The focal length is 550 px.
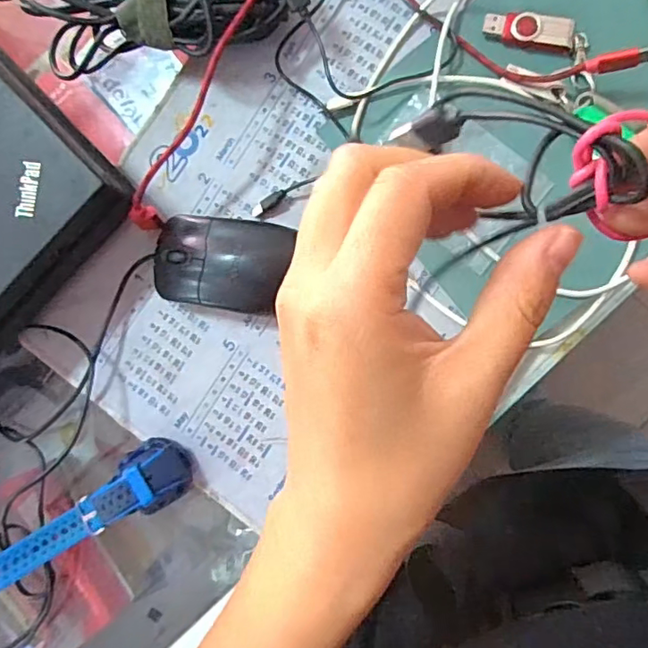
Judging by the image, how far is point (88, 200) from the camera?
31.1 centimetres

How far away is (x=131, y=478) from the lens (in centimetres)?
33.7

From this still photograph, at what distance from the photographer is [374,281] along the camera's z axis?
0.134 metres

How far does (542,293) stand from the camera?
0.143m

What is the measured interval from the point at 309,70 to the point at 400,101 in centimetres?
6.4

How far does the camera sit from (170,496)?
354mm

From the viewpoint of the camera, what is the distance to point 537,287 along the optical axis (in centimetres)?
14.3

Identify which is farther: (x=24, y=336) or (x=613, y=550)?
(x=24, y=336)

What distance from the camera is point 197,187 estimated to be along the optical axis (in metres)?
0.365

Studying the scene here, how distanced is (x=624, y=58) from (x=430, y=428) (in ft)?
0.853

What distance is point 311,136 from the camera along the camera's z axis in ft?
1.149

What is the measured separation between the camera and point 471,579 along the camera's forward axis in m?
0.319

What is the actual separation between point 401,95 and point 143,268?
204 mm

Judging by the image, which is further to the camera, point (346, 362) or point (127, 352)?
point (127, 352)

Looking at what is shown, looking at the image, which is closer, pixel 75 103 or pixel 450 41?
pixel 450 41

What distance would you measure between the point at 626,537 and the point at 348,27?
1.142ft

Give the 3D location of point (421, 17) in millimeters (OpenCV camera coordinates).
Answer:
(62, -194, 331)

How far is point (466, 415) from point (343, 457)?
3.4cm

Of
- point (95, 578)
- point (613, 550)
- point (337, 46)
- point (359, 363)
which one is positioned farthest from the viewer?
point (95, 578)

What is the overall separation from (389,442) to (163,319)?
0.264m

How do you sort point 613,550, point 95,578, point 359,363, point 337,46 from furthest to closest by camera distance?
point 95,578, point 337,46, point 613,550, point 359,363

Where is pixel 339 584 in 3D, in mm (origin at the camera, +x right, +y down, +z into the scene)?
(5, 74, 163)

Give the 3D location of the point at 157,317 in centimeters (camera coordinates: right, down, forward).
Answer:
(-11.1, -0.5, 37.3)
